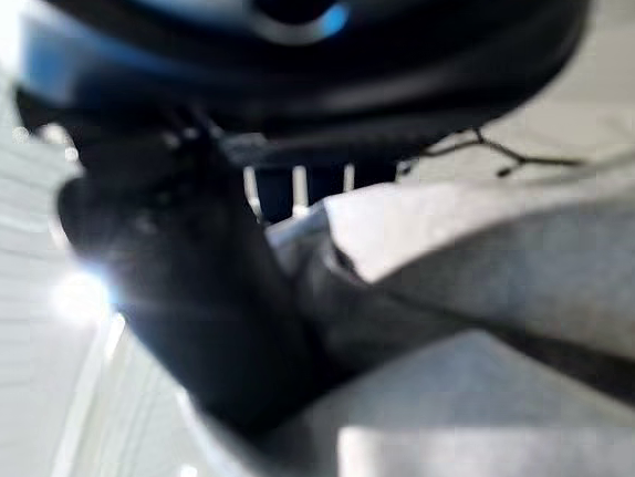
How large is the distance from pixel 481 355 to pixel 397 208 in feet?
0.150

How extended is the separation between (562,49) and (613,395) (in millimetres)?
63

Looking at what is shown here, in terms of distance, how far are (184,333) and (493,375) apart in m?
0.065

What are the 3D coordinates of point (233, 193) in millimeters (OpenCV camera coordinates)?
(-16, -9, 65)

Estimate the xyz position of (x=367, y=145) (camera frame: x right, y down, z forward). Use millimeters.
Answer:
(10, -19, 68)

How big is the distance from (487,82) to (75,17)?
59 millimetres

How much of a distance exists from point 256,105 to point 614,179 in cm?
7.4

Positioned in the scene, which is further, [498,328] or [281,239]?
[281,239]

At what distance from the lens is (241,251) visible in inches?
2.64

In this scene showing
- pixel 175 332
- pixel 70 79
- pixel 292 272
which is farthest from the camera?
pixel 292 272

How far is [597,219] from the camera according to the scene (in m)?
0.068

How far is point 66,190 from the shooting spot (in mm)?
58

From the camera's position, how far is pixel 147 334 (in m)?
0.070

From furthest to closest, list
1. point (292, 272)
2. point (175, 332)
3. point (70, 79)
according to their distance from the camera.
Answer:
1. point (292, 272)
2. point (175, 332)
3. point (70, 79)

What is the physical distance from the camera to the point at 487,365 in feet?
0.227

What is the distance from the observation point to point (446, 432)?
6.5 centimetres

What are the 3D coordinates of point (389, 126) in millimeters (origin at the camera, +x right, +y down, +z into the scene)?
(13, -19, 59)

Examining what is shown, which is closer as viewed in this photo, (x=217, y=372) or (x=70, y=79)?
(x=70, y=79)

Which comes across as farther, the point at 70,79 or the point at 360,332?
the point at 360,332

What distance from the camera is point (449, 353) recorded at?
7.4 centimetres

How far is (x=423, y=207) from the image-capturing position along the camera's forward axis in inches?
3.76

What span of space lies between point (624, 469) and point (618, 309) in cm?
2.7

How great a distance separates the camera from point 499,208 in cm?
8.0
